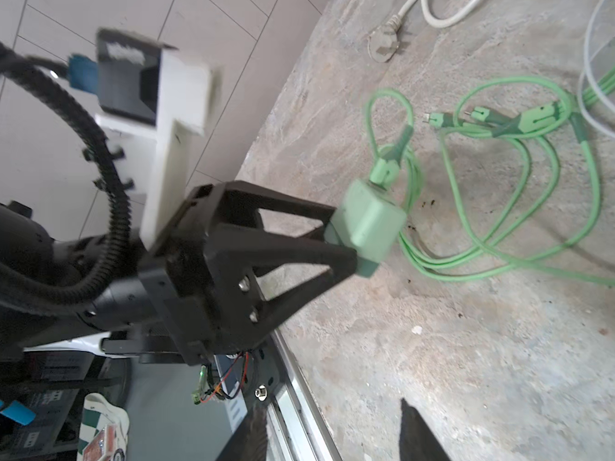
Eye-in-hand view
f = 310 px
- the surface at 322,340 camera distance: 12.7 inches
- measured depth of the surface at 233,439: 3.1 inches
- farther from viewpoint the surface at 569,201 vs the surface at 235,1: The surface at 235,1
- the surface at 588,295 depth from viewpoint: 6.8 inches
